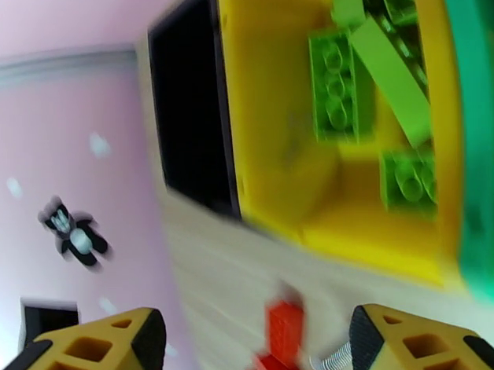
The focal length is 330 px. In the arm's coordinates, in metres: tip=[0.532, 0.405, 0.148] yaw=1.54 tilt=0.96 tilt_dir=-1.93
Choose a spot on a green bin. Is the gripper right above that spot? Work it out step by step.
Green bin: pixel (470, 149)
Where the gripper would land: (417, 232)
Gap right in the picture ≈ 0.035 m
Gap up in the picture ≈ 0.052 m
Picture right, in the arm's axes = (cos(yaw), sin(yaw)) = (cos(1.54), sin(1.54)) = (0.031, 1.000)
Picture up, in the arm's axes = (-sin(yaw), cos(yaw)) = (-1.000, 0.031)
Move = gap right × picture right + gap up × picture up = 0.035 × (0.031, 1.000) + 0.052 × (-1.000, 0.031) = (-0.051, 0.037) m
New position = tip + move = (0.532, 0.405) + (-0.051, 0.037) = (0.481, 0.442) m
Distance to move = √((-0.051)² + 0.037²) = 0.063 m
Lined up (within 0.02 m)? 0.063 ≥ 0.02, so no
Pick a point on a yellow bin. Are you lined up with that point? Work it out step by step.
Yellow bin: pixel (266, 71)
Where the gripper would land: (417, 232)
Gap right in the picture ≈ -0.084 m
Gap up in the picture ≈ 0.078 m
Picture right, in the arm's axes = (cos(yaw), sin(yaw)) = (cos(1.54), sin(1.54)) = (0.031, 1.000)
Picture up, in the arm's axes = (-sin(yaw), cos(yaw)) = (-1.000, 0.031)
Move = gap right × picture right + gap up × picture up = -0.084 × (0.031, 1.000) + 0.078 × (-1.000, 0.031) = (-0.081, -0.082) m
New position = tip + move = (0.532, 0.405) + (-0.081, -0.082) = (0.451, 0.323) m
Distance to move = √((-0.081)² + (-0.082)²) = 0.115 m
Lined up (within 0.02 m)? 0.115 ≥ 0.02, so no
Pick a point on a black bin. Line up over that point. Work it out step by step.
Black bin: pixel (187, 86)
Where the gripper would land: (417, 232)
Gap right in the picture ≈ -0.202 m
Gap up in the picture ≈ 0.072 m
Picture right, in the arm's axes = (cos(yaw), sin(yaw)) = (cos(1.54), sin(1.54)) = (0.031, 1.000)
Picture up, in the arm's axes = (-sin(yaw), cos(yaw)) = (-1.000, 0.031)
Move = gap right × picture right + gap up × picture up = -0.202 × (0.031, 1.000) + 0.072 × (-1.000, 0.031) = (-0.078, -0.200) m
New position = tip + move = (0.532, 0.405) + (-0.078, -0.200) = (0.454, 0.205) m
Distance to move = √((-0.078)² + (-0.200)²) = 0.215 m
Lined up to begin with (within 0.02 m)? 0.215 ≥ 0.02, so no
